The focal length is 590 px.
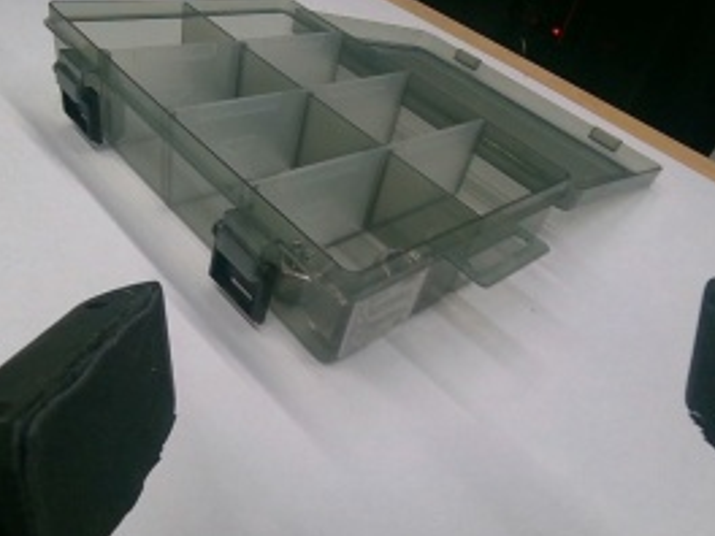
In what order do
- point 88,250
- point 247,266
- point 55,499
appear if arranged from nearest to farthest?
point 55,499
point 247,266
point 88,250

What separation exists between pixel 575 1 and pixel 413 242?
1677mm

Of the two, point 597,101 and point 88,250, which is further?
point 597,101

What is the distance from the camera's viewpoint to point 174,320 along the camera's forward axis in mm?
191

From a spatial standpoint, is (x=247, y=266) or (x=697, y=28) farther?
(x=697, y=28)

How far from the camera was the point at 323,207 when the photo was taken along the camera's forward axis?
0.717 feet

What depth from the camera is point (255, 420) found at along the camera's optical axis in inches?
6.70

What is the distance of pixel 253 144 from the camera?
0.794 ft

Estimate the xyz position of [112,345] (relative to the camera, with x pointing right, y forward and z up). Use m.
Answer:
(-0.031, 0.075, -0.010)

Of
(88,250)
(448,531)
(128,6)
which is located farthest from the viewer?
(128,6)

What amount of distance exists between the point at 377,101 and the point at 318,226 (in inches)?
3.50

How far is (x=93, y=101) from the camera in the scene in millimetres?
235

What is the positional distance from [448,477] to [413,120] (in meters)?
0.185

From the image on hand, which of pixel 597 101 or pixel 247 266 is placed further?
pixel 597 101

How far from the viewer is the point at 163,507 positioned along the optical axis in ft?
0.478

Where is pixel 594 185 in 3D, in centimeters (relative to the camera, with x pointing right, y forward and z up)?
(12.5, 30.7, 4.4)

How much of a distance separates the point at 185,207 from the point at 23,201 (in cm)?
5.8

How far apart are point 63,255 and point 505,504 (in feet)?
0.532

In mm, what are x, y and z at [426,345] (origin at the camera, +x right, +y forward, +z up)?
(25, 209, -27)

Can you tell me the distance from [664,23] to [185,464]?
1.671 metres

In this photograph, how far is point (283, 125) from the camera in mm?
246

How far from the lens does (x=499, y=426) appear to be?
0.188 meters

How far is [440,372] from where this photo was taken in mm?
201
